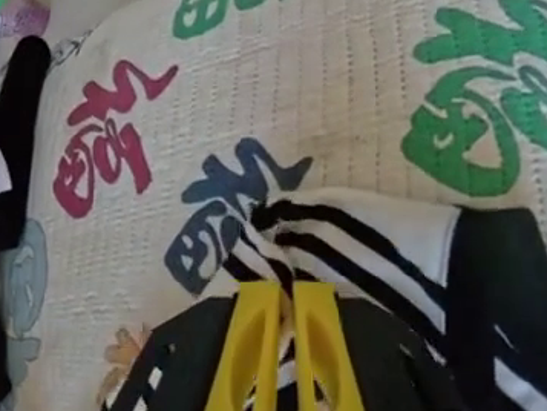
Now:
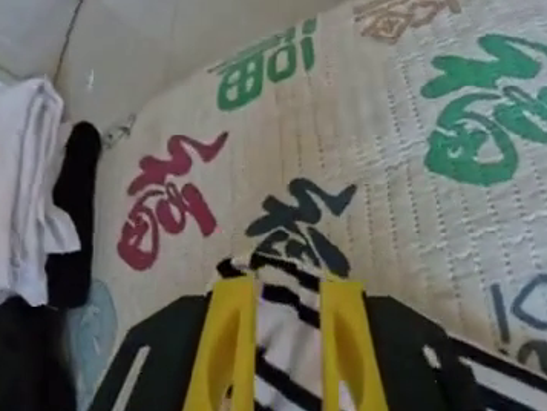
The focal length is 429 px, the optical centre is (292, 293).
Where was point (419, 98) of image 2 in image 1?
[409, 59]
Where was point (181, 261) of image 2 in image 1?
[114, 217]
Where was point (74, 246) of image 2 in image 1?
[4, 185]
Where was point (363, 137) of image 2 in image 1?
[332, 98]
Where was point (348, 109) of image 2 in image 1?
[320, 58]
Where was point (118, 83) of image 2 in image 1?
out of view
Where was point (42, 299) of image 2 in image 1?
out of view
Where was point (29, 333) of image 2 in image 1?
out of view
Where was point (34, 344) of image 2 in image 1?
out of view
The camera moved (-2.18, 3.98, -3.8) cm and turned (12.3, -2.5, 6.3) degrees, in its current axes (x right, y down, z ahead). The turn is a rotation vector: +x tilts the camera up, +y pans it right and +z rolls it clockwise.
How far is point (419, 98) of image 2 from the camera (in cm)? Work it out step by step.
Same point in image 1: (409, 59)
Lens distortion: too large to triangulate
Depth by eye ≈ 22.0 cm
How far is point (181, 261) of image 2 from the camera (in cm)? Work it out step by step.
Same point in image 1: (114, 217)
Lens distortion: too large to triangulate
Depth by eye ≈ 28.0 cm
